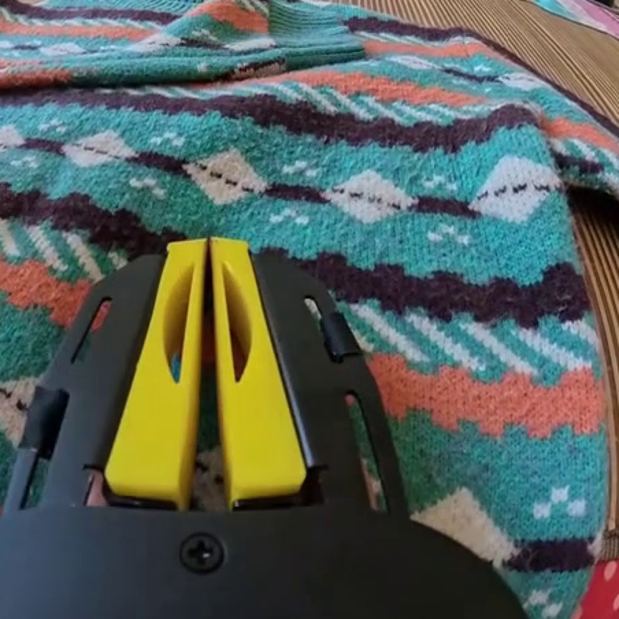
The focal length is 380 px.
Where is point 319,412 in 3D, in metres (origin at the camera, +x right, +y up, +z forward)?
(0.003, -0.020, 0.077)

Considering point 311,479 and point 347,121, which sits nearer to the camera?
point 311,479

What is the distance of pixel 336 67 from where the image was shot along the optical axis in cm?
26.3

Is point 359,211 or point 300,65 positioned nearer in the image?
point 359,211

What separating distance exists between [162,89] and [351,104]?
5.23 inches

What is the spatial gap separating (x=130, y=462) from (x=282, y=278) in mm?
61

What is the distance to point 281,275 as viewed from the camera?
10.4cm

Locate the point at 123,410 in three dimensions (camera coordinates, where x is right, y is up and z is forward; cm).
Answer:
(-3.4, -2.0, 6.7)

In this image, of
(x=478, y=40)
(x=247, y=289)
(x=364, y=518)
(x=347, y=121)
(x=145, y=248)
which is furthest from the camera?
(x=478, y=40)

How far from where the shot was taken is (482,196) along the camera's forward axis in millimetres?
203

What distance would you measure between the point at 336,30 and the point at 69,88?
267mm

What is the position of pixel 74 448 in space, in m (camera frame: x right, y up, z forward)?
(-0.040, -0.026, 0.058)

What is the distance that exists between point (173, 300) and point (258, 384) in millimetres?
32

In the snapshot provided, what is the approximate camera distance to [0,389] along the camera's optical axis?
0.368 feet

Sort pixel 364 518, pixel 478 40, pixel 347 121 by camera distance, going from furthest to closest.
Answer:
pixel 478 40 > pixel 347 121 > pixel 364 518

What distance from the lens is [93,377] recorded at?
0.070 meters

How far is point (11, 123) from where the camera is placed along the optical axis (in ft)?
0.605

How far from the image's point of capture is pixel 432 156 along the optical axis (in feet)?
0.723

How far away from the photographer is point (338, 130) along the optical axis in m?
0.226

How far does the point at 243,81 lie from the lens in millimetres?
246

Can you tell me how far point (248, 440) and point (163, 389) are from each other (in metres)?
0.020

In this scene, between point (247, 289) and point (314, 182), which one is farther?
point (314, 182)

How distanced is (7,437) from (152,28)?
385 millimetres
